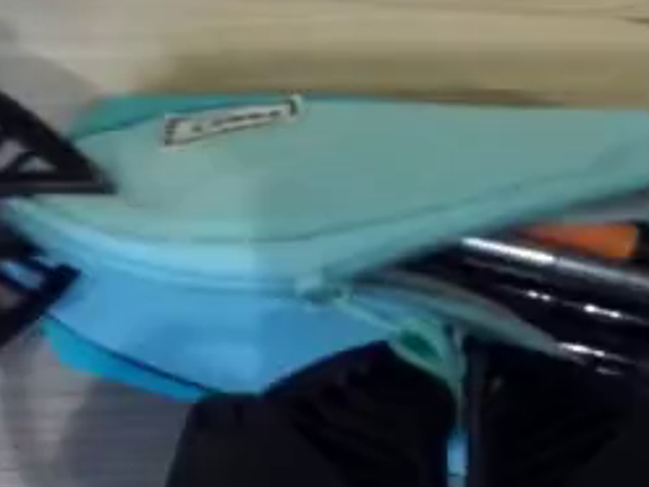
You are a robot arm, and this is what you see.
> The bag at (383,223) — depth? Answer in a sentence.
The camera is separated from the bag at (383,223) by 0.197 m.
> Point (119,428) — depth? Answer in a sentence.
The camera is separated from point (119,428) by 0.285 m.
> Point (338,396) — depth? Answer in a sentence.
The camera is separated from point (338,396) by 0.173 m.
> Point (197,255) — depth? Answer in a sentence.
The camera is separated from point (197,255) by 0.204 m.
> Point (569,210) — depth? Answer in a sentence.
The camera is separated from point (569,210) by 0.184 m.
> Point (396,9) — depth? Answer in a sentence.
The camera is separated from point (396,9) by 0.280 m.
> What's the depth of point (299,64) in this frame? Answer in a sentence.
The image puts point (299,64) at a depth of 0.280 m.
